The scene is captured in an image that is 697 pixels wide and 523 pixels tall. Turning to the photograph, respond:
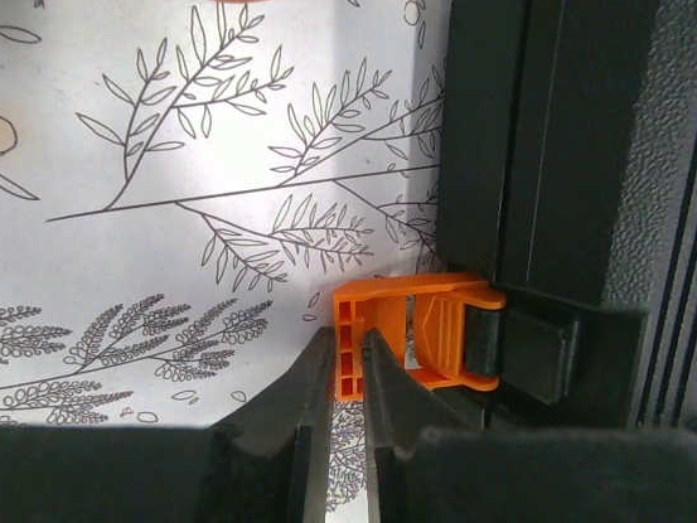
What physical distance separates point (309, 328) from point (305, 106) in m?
0.063

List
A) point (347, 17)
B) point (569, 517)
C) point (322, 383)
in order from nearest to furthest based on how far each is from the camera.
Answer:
point (569, 517) → point (322, 383) → point (347, 17)

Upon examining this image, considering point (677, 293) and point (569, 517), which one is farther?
point (677, 293)

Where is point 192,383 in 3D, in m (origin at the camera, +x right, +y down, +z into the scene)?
(-0.042, 0.033, 0.130)

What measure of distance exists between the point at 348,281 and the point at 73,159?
7.9 cm

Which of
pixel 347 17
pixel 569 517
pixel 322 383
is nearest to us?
pixel 569 517

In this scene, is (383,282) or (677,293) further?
(383,282)

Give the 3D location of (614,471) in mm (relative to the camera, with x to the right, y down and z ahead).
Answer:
(18, 14, 31)

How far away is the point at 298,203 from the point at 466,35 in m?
0.063

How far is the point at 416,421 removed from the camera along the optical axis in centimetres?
7.9

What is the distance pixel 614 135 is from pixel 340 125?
0.218ft

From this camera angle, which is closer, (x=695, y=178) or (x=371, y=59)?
(x=695, y=178)

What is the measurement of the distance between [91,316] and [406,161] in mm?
95

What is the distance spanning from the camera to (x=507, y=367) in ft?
0.474

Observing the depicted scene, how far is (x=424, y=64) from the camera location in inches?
5.62

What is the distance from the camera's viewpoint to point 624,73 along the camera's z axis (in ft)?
0.328

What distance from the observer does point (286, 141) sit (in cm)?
12.6

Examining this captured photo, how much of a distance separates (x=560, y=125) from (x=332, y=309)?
8.0 centimetres

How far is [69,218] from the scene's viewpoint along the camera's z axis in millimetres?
104

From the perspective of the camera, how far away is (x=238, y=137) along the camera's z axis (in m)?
0.119

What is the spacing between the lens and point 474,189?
13.7cm

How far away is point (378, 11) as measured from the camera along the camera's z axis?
0.130m

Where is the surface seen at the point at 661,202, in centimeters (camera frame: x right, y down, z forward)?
(6.8, -1.3, 10.5)
